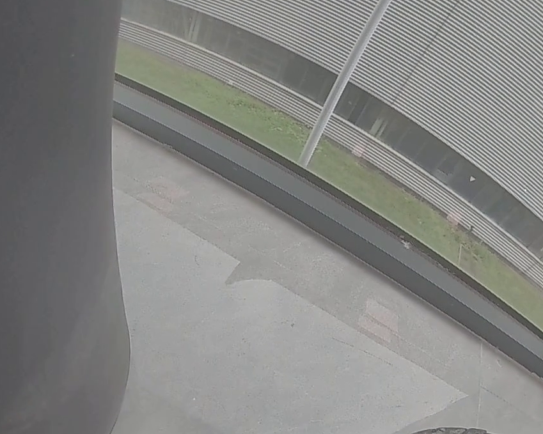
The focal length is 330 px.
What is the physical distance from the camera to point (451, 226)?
58.9cm

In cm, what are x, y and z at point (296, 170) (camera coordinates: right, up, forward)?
(4.8, 9.2, 67.4)

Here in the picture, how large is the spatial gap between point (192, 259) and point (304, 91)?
35.3 centimetres

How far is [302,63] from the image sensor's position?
58.8 centimetres

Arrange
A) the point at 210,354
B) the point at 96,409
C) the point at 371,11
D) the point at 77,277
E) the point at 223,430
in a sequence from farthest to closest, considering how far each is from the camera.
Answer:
the point at 371,11
the point at 210,354
the point at 223,430
the point at 96,409
the point at 77,277

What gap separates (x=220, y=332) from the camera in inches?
16.87

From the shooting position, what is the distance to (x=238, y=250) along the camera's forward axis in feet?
1.785

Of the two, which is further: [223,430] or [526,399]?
[526,399]

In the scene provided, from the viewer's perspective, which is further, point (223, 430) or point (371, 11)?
point (371, 11)

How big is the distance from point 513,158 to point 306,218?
0.385 m

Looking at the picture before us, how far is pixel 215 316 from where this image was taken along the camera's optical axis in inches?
17.46

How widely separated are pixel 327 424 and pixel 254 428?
99mm

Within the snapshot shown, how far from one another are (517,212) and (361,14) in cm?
43.5

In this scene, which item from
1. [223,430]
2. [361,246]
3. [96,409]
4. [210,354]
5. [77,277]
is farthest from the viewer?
[361,246]

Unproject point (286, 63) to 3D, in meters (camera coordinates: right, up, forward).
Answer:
(0.019, 0.277, 0.600)

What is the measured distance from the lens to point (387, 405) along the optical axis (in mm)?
405

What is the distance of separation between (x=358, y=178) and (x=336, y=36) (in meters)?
0.257

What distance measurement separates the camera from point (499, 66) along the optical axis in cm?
43.9

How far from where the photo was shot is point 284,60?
0.598 m

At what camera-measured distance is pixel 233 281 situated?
19.50 inches

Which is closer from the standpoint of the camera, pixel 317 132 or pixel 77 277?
pixel 77 277

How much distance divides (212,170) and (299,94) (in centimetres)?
21.3

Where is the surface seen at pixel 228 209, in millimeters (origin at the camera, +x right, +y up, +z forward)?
(-76, 15, 606)
